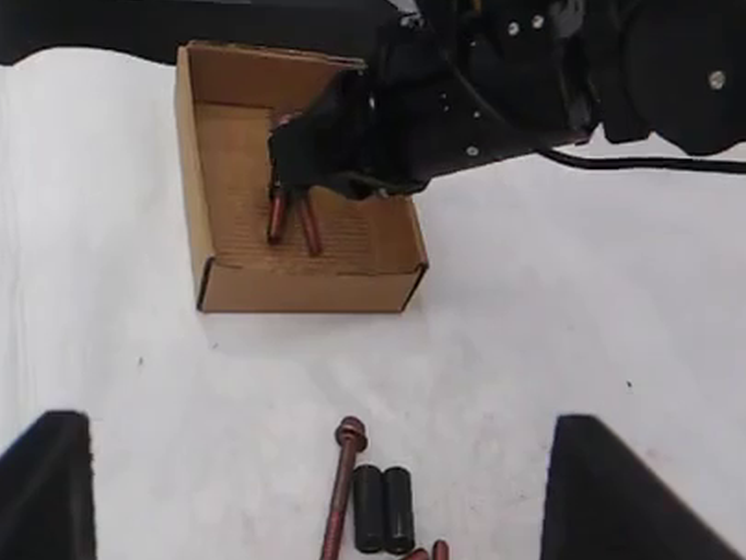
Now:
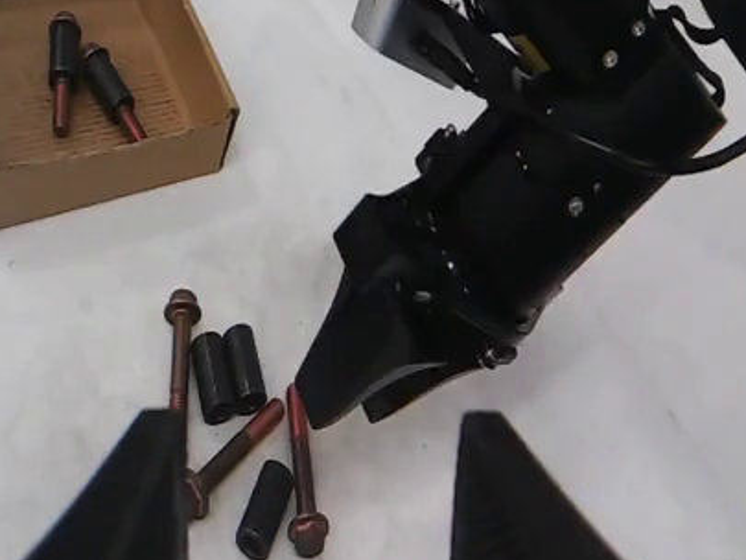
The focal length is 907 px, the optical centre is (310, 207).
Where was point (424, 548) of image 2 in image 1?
out of view
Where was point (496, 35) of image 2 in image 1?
moved
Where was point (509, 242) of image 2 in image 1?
moved
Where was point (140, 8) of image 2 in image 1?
hidden
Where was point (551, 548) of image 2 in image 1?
on the gripper
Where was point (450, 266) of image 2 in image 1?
moved
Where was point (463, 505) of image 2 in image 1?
on the gripper
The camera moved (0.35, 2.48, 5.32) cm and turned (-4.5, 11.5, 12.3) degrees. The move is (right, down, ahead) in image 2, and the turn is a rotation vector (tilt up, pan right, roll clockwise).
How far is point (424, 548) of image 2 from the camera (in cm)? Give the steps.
In image 1: out of view, so can't triangulate
Depth by eye ≈ 38.3 cm
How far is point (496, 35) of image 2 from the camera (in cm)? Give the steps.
In image 1: it moved, so can't triangulate
Depth by eye ≈ 30.2 cm
